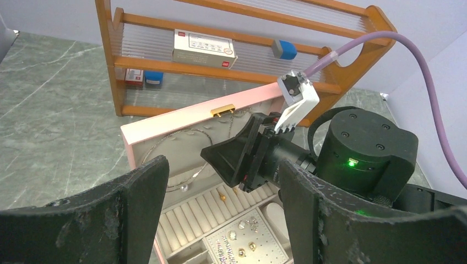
What forward advance puts the fingertips level with the box near [203, 49] (cm)? 30.9 cm.
Which way should I jog the tool to line it up with the box near [203, 49], left or right? Left.
